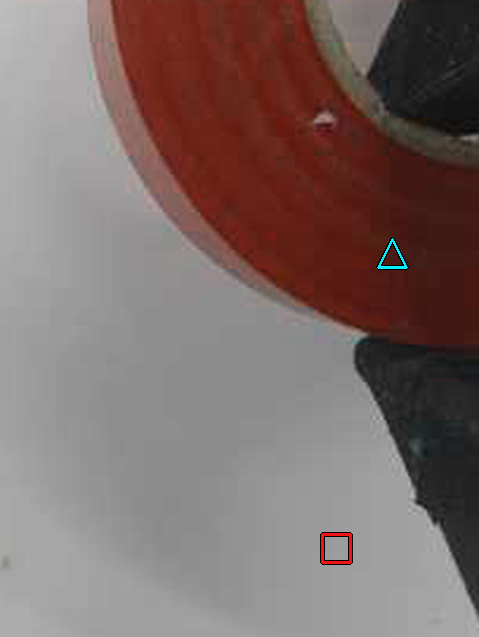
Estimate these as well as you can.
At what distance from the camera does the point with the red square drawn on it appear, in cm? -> 19.6 cm.
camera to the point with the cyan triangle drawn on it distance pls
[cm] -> 13.8 cm.
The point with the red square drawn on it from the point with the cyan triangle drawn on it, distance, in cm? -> 6.9 cm.
